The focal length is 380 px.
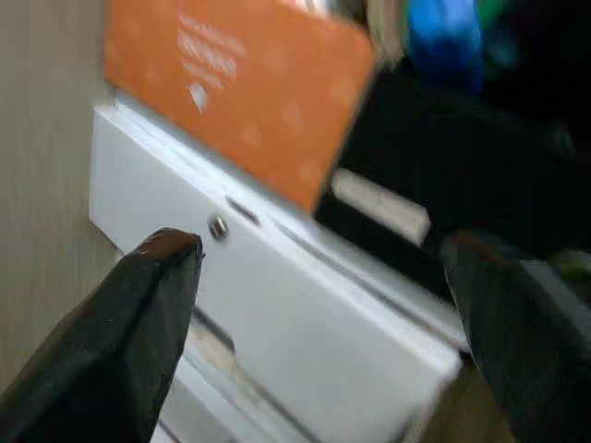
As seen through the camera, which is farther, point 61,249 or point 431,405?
point 61,249

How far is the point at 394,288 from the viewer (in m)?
0.265

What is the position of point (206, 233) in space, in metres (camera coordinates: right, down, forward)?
(-0.077, 0.013, 0.320)

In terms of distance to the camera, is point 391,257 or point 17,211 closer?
point 391,257

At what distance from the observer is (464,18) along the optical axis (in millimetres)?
185

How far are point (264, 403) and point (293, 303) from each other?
21.9 centimetres

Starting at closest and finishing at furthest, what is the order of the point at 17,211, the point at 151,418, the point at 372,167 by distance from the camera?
the point at 151,418 → the point at 372,167 → the point at 17,211

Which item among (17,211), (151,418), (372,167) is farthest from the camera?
(17,211)

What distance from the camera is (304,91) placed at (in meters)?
0.247

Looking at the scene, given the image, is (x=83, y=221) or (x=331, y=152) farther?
(x=83, y=221)

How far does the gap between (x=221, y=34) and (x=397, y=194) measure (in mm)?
171

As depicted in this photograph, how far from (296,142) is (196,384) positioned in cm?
34.0

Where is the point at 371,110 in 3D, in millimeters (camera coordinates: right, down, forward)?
(46, -65, 225)

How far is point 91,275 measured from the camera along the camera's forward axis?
0.485 m

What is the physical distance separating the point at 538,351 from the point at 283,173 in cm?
22.2

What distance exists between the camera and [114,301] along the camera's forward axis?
6.2cm

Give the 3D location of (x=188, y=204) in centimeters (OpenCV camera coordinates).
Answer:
(-9.2, -1.2, 32.3)

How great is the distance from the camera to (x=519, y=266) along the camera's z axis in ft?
0.237

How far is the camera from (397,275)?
26.1cm

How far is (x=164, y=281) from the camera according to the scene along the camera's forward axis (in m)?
0.070

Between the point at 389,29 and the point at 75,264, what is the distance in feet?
1.422

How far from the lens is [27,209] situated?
36.7cm

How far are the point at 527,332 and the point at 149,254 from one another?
7.3cm
